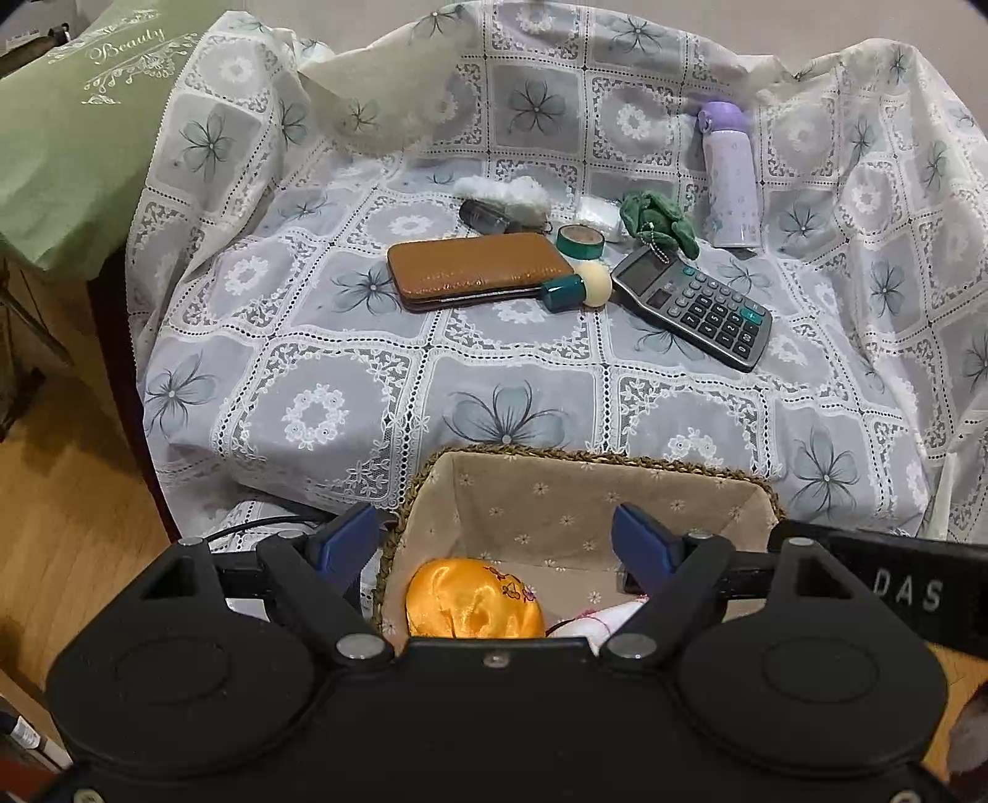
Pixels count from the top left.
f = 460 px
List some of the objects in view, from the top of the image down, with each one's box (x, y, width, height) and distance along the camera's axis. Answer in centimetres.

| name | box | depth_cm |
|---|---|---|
| purple water bottle | [698, 101, 62, 147] | 45.0 |
| white cotton ball | [453, 176, 98, 52] | 42.0 |
| green fabric scrunchie | [620, 191, 80, 68] | 41.0 |
| green tape roll | [556, 224, 49, 37] | 41.4 |
| brown leather wallet | [387, 232, 185, 79] | 34.1 |
| gray calculator | [612, 245, 160, 127] | 35.5 |
| white cotton ball | [573, 261, 40, 47] | 34.4 |
| fabric-lined wicker basket | [373, 446, 411, 201] | 27.6 |
| orange satin pouch | [406, 558, 139, 81] | 19.9 |

